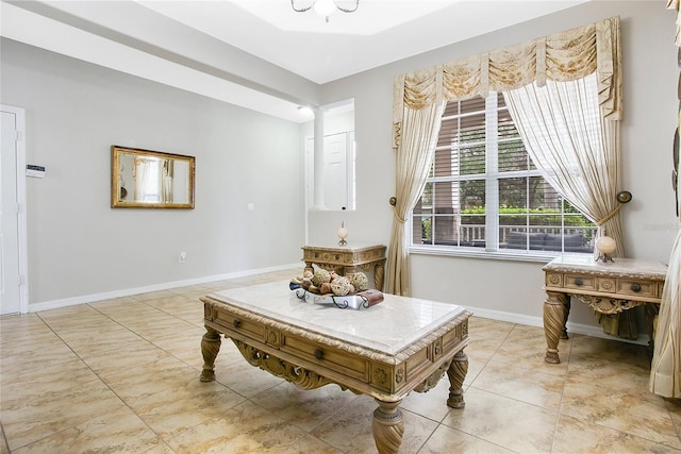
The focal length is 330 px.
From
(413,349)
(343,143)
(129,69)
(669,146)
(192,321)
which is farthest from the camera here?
(343,143)

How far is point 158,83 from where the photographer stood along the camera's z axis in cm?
459

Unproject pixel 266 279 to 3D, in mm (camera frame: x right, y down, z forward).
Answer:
(-1218, 859, 5469)

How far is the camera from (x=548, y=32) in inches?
118

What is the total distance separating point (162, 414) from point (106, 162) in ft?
11.8

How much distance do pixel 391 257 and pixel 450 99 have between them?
184cm

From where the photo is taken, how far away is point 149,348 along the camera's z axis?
2676 mm

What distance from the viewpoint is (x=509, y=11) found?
2969 millimetres

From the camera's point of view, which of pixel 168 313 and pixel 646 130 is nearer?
pixel 646 130

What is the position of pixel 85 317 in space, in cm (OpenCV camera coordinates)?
(-265, 94, 345)

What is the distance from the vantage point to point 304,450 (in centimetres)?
149

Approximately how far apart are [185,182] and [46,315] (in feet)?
7.52

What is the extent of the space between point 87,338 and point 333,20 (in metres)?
3.62

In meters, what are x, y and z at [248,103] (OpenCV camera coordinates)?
(-1.52, -2.03, 5.47)

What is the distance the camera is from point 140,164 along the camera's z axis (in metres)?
4.47

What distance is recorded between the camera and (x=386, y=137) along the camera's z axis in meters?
4.00

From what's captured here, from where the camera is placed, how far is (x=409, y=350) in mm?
1291

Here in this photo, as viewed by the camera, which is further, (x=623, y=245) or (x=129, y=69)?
(x=129, y=69)

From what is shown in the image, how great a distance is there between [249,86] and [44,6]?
189cm

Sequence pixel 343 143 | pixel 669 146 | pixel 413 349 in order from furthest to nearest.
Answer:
pixel 343 143 → pixel 669 146 → pixel 413 349

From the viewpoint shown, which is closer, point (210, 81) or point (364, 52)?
point (364, 52)

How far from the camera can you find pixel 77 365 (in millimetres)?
2367

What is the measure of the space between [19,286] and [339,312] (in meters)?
3.90
